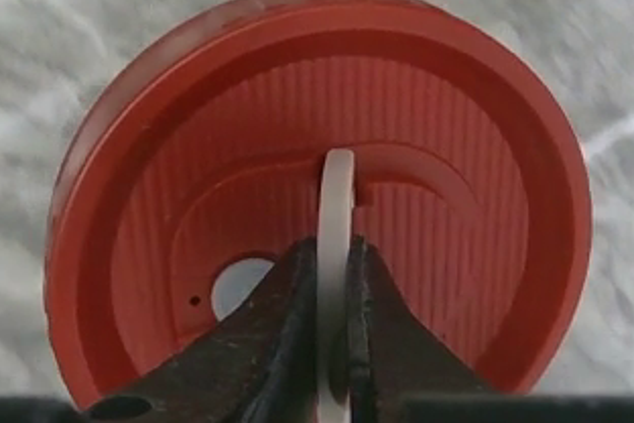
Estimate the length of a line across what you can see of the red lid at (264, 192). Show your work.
Real span ≈ 10.6 cm
Edge pixels: (54, 200), (586, 180)
Span in the image = √((586 - 54)² + (200 - 180)²) = 532 px
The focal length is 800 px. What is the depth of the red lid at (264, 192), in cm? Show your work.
Depth = focal length · real span / span in the image = 800 · 10.6 / 532 = 15.9 cm
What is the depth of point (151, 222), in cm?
15.8
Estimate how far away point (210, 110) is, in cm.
15.5
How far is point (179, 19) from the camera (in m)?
0.17
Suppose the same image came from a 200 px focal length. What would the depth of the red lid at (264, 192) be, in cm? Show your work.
Depth = focal length · real span / span in the image = 200 · 10.6 / 532 = 4.0 cm
